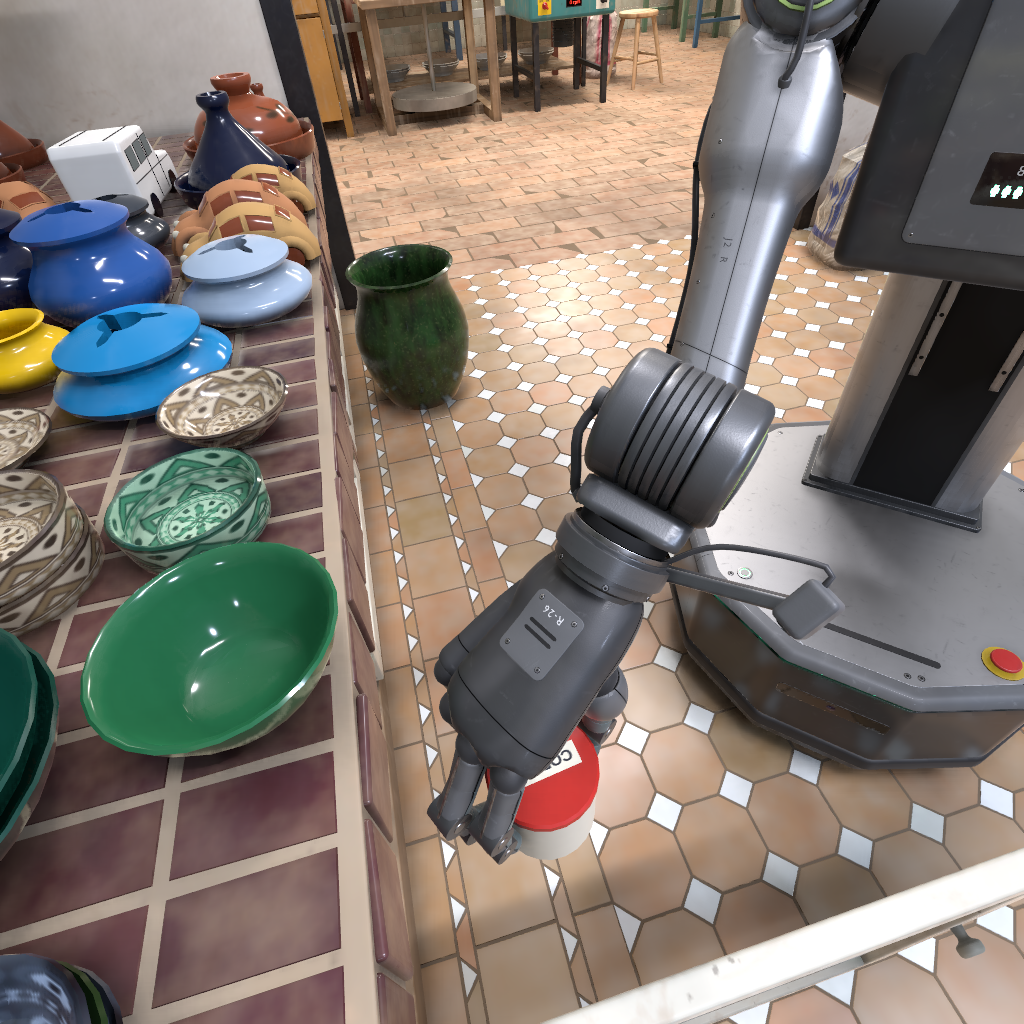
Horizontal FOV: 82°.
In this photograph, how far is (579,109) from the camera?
4.188 meters

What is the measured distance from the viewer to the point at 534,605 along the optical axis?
0.319 metres

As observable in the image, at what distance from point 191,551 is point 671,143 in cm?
386.6

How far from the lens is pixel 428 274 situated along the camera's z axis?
1.595m

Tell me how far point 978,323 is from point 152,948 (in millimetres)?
983

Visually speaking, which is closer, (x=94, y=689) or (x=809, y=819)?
(x=94, y=689)

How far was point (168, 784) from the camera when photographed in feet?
1.168

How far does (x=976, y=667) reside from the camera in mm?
736

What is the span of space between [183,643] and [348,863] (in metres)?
0.180

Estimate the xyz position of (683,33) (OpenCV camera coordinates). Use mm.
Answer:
(1761, -4912, 6002)

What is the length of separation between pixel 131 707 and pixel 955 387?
38.13 inches

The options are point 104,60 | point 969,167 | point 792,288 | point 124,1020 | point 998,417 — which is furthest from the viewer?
point 792,288

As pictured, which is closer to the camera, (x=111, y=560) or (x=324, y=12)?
(x=111, y=560)

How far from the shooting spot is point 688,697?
3.297ft

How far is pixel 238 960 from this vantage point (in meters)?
0.291

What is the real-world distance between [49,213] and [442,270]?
82.9cm

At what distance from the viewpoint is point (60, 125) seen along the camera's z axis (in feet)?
5.262

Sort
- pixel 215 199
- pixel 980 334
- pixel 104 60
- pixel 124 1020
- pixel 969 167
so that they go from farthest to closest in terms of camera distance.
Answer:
pixel 104 60 > pixel 215 199 > pixel 980 334 > pixel 969 167 > pixel 124 1020

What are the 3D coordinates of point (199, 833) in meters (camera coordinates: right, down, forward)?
(-0.179, 0.184, 0.334)

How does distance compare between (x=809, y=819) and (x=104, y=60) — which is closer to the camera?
(x=809, y=819)

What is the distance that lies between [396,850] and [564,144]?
12.735ft

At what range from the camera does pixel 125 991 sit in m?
0.285

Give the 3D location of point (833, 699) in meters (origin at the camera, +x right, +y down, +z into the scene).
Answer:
(0.430, 0.251, 0.782)
